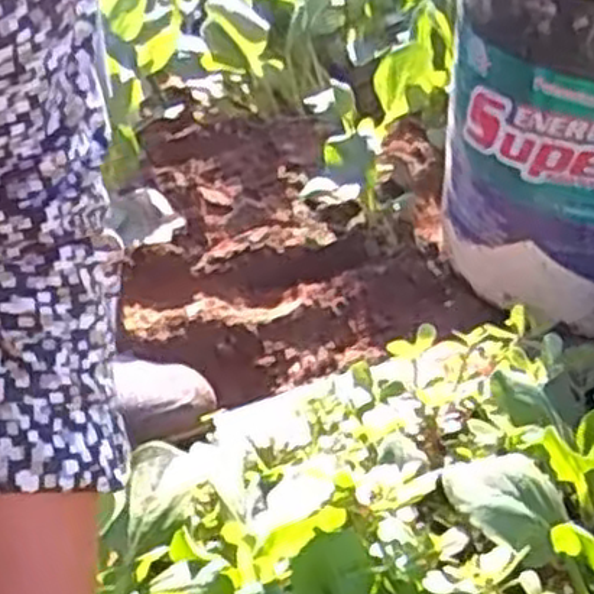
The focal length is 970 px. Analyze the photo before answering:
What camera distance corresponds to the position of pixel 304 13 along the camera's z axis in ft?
3.46

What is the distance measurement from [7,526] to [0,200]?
0.364ft

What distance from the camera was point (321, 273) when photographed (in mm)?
862

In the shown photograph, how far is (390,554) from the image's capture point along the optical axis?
47.2 centimetres

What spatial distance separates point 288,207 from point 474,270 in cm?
18.8

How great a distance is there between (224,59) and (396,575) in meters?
0.68

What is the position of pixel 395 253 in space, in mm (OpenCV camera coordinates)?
(88, -38, 874)

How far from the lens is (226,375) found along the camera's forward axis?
791 mm

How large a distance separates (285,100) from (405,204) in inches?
9.28

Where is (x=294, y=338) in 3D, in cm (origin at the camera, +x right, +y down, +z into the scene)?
(-0.2, 3.6, 80.9)

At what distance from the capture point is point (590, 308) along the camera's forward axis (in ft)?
2.61

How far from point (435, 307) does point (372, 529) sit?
37.3 centimetres

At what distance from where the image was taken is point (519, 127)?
737mm

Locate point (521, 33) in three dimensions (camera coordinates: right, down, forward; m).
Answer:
(0.159, -0.185, 0.701)

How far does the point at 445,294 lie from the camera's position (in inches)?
33.77

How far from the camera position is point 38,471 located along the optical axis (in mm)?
337

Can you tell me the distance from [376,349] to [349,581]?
354 millimetres

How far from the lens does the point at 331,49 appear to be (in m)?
1.13
